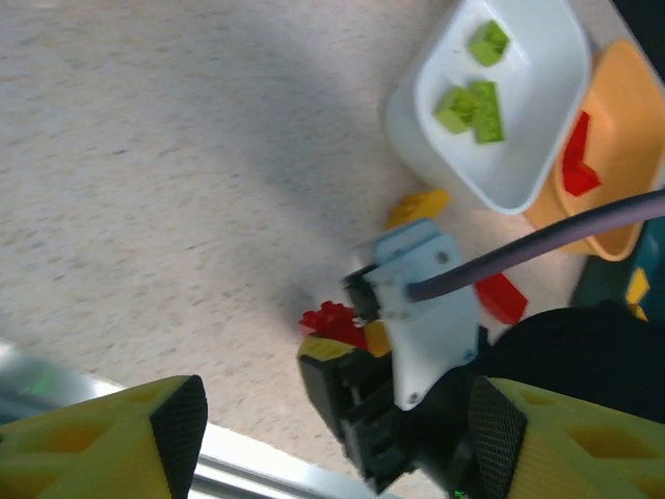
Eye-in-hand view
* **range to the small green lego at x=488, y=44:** 41 centimeters
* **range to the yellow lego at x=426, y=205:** 35 centimeters
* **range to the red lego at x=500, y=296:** 41 centimeters
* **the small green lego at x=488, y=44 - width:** 4 centimeters
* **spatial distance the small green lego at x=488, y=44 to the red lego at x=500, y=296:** 26 centimeters
